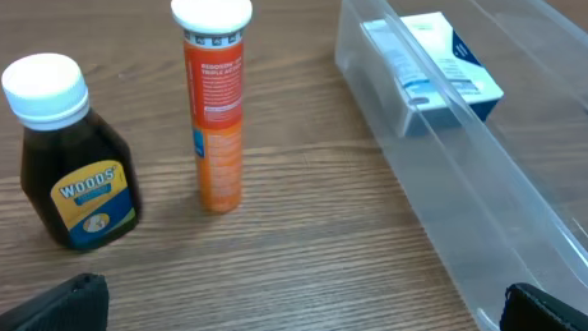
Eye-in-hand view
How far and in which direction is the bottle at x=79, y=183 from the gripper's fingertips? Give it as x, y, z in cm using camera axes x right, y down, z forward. (-10.7, -1.9, 10.3)
